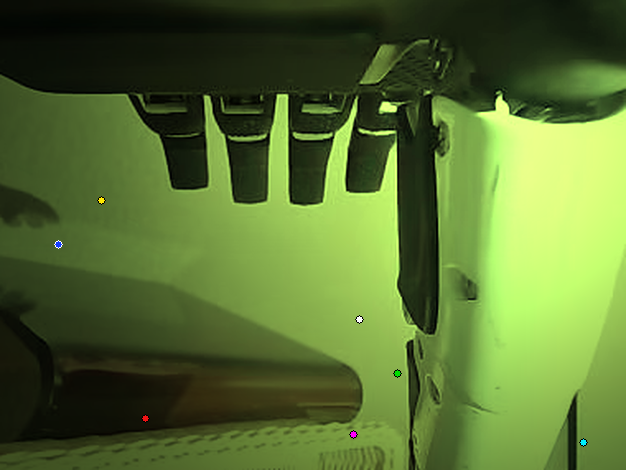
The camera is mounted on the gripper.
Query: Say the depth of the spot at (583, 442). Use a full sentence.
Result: The camera sees the spot at (583, 442) at a depth of 159.1 cm.
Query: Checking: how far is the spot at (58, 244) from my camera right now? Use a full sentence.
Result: The spot at (58, 244) appears at a camera distance of 60.2 cm.
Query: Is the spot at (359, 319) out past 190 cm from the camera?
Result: no
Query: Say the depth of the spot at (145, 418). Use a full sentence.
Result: The image puts the spot at (145, 418) at a depth of 32.4 cm.
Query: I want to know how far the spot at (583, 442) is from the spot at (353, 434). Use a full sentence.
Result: From the spot at (583, 442) to the spot at (353, 434) it is 152.2 cm.
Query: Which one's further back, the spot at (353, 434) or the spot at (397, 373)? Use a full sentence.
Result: Of the pair the spot at (353, 434) and the spot at (397, 373), the one farther out is the spot at (397, 373).
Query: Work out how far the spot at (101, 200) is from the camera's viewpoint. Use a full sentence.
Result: In this image, the depth of the spot at (101, 200) is roughly 64.0 cm.
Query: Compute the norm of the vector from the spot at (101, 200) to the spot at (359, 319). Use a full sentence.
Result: A straight line from the spot at (101, 200) to the spot at (359, 319) would be 52.9 cm long.
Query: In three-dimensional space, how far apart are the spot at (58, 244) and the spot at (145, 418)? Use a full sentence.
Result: As the crow flies, the spot at (58, 244) to the spot at (145, 418) is 35.2 cm.
